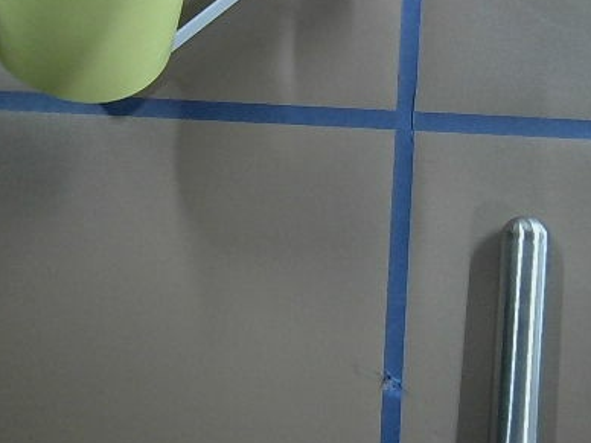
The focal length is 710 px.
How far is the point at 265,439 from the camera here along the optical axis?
13.98 inches

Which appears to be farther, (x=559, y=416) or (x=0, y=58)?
(x=559, y=416)

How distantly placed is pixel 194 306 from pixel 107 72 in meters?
0.14

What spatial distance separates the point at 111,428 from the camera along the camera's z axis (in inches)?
14.11

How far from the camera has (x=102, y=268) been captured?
36.2cm

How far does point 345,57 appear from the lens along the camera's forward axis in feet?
1.19

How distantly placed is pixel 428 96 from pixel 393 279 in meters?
0.10

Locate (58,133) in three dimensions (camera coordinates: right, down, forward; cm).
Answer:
(-12.0, -4.5, 36.6)

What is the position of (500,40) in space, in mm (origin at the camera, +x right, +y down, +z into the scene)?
(105, -93, 359)

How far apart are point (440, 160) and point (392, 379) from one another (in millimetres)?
114

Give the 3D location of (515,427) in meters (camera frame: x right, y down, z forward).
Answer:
(0.105, 0.098, 0.332)

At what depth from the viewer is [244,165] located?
1.187 ft

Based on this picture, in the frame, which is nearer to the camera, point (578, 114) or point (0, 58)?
point (0, 58)

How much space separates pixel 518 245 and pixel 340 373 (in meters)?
0.11

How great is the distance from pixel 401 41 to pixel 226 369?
0.618 ft

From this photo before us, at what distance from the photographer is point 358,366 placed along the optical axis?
0.35m

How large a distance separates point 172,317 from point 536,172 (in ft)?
0.65

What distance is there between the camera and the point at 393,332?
1.165 ft

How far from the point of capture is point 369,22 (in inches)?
14.26

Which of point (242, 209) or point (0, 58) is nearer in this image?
point (0, 58)

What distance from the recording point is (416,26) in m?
0.36
